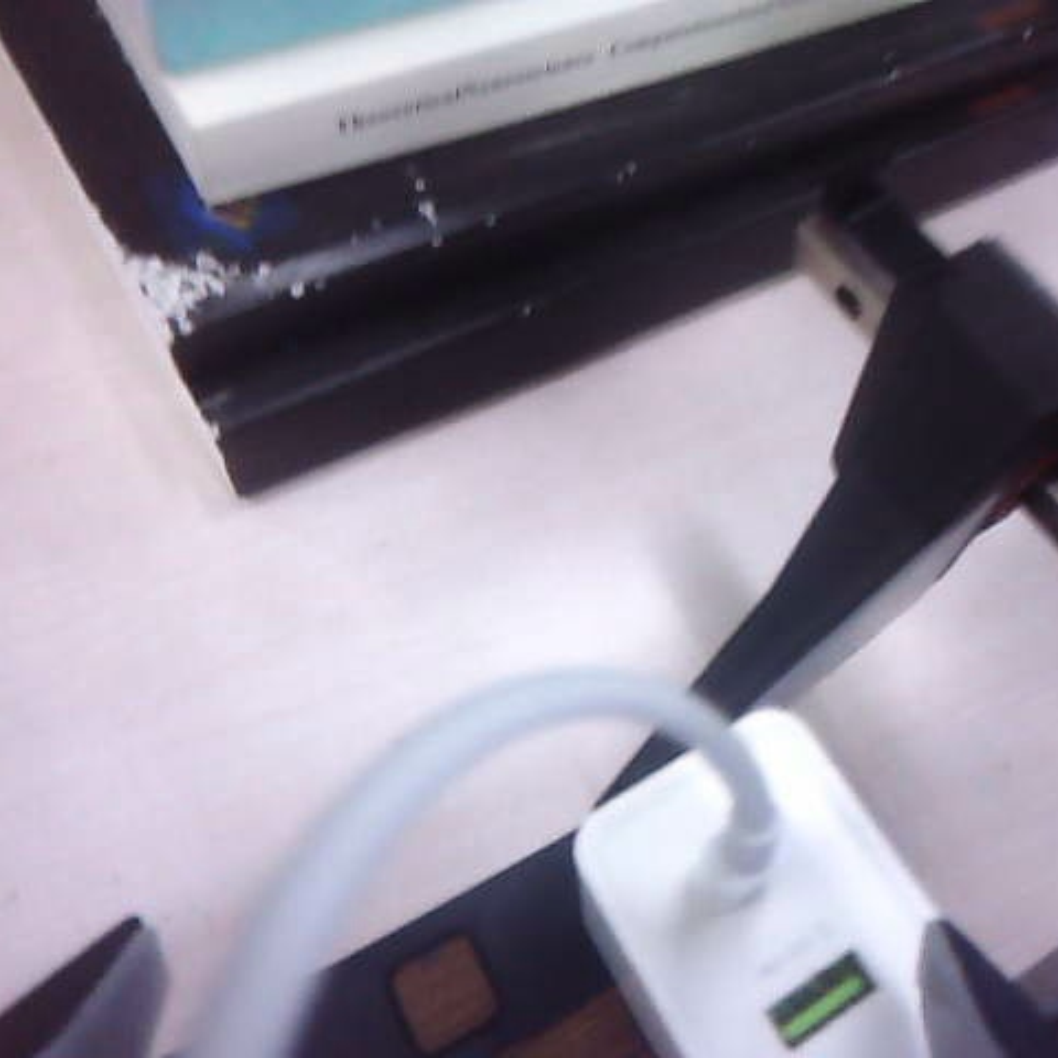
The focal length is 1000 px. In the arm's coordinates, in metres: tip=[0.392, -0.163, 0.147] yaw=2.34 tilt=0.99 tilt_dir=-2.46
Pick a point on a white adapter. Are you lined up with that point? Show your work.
White adapter: at (803, 968)
Spot straight below the gripper: (504, 985)
Offset right in the picture ≈ 0.031 m
Offset up in the picture ≈ -0.001 m
Picture right, in the arm's axes = (cos(yaw), sin(yaw)) = (cos(2.34), sin(2.34)) = (-0.696, 0.718)
Picture up, in the arm's axes = (-sin(yaw), cos(yaw)) = (-0.718, -0.696)
Move = offset right × picture right + offset up × picture up = 0.031 × (-0.696, 0.718) + (-0.001) × (-0.718, -0.696) = (-0.021, 0.023) m
Target = tip + move = (0.392, -0.163) + (-0.021, 0.023) = (0.371, -0.140) m
Length of the move = √((-0.021)² + 0.023²) = 0.031 m
Lined up (within 0.02 m)? 0.031 ≥ 0.02, so no
